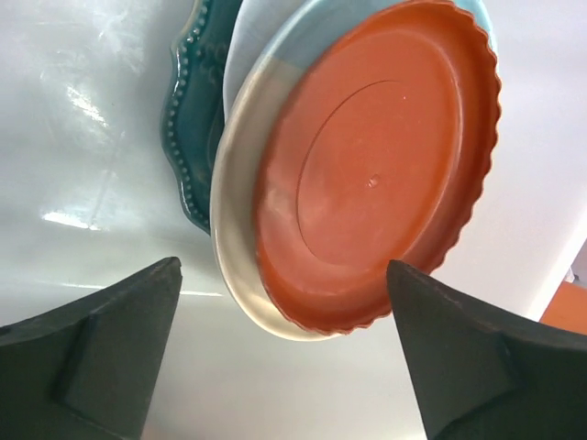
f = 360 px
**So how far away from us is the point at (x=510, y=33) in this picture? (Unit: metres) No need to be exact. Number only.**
0.25

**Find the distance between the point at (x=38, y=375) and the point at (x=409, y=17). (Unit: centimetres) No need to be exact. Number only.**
18

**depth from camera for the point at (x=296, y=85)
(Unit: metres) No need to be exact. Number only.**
0.15

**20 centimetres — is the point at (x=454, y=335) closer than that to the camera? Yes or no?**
Yes

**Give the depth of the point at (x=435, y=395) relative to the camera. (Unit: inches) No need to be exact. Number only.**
4

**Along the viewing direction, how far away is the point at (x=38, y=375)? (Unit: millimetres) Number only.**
65

